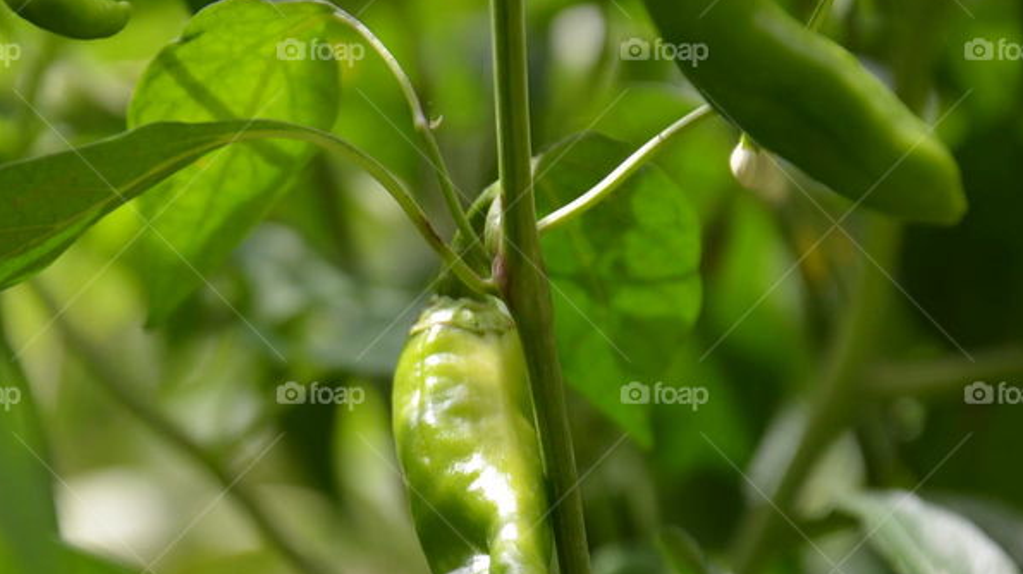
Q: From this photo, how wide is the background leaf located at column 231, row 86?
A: 36mm
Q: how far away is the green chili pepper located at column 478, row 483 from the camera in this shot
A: 430mm
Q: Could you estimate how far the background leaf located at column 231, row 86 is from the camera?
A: 488mm
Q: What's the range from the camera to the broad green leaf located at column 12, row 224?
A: 450mm
